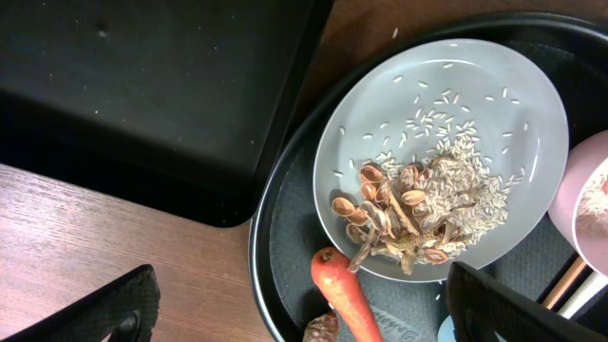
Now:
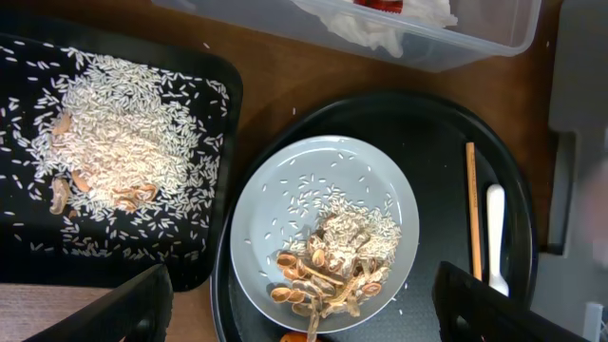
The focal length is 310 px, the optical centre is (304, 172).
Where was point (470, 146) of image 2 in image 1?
out of view
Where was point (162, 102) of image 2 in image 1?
out of view
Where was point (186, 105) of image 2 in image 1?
out of view
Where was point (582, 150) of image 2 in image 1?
out of view
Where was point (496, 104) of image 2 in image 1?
out of view
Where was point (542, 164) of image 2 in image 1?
out of view
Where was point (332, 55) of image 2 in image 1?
out of view
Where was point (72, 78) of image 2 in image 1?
out of view
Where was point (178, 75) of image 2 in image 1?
out of view
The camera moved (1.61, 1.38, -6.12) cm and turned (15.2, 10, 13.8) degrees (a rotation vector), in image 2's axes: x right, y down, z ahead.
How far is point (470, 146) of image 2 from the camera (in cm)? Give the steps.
In image 1: out of view, so can't triangulate
Estimated depth ≈ 34.1 cm
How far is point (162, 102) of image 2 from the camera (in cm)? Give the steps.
In image 1: out of view, so can't triangulate
Estimated depth ≈ 26.5 cm
